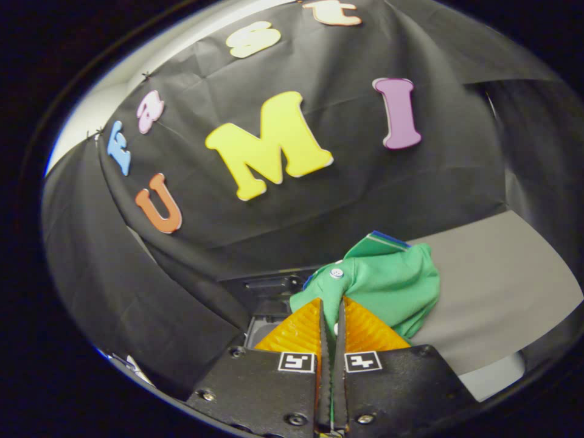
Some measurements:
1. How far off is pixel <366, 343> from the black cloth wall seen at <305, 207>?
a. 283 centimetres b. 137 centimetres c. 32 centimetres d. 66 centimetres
d
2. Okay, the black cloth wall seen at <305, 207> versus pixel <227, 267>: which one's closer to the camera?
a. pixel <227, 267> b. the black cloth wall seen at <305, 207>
b
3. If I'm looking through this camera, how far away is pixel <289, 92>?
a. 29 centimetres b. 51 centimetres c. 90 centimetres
b
